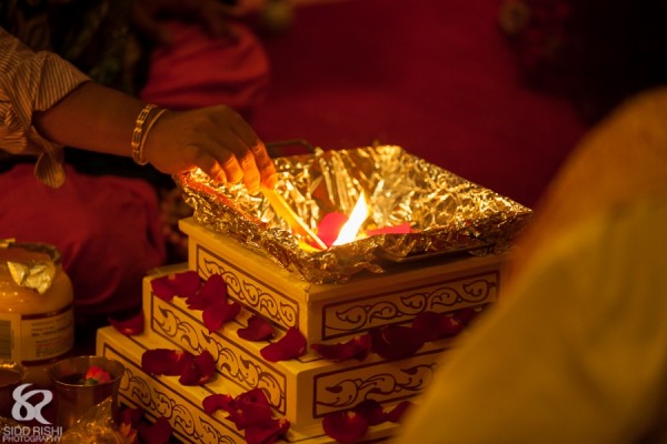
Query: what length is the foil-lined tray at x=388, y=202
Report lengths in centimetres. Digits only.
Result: 36.6
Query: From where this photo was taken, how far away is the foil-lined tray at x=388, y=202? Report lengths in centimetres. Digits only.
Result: 180.7
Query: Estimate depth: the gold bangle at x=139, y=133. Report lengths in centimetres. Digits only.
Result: 171.5
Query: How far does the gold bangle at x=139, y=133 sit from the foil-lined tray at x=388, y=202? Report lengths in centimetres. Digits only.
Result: 29.1
